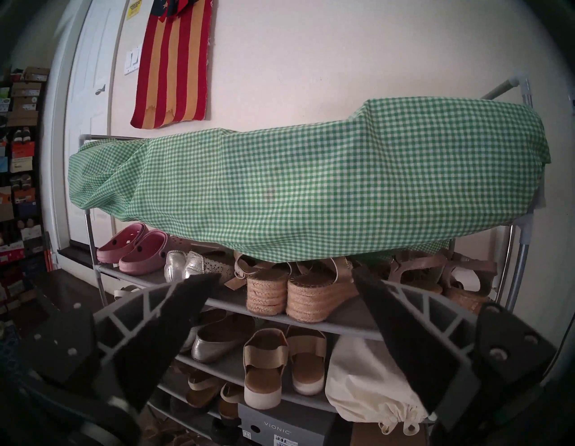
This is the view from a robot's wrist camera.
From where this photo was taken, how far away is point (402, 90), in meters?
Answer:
I'd estimate 0.47 meters.
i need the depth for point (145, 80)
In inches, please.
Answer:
It's 29 inches away.
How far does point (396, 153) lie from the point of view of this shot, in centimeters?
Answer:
The depth is 20 centimeters.
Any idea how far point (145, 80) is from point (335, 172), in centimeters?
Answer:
Looks like 91 centimeters.
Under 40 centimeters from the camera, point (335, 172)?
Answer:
Yes
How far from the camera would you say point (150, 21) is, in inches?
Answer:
Its depth is about 27 inches.
